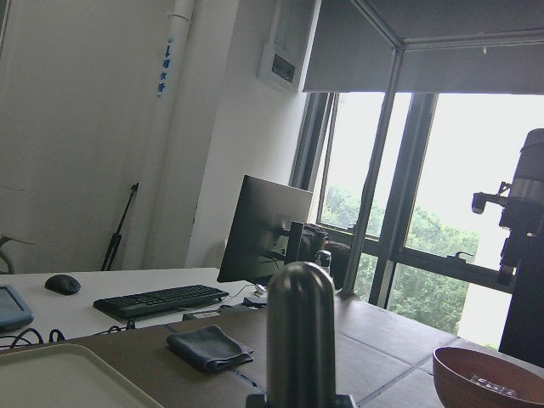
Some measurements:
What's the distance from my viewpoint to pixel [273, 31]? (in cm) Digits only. 270
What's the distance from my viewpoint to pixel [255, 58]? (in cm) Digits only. 264
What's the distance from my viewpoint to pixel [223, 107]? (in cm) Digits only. 250
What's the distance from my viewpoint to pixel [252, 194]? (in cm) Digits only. 117
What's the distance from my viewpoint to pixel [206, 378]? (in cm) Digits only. 64
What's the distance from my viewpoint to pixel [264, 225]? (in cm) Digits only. 127
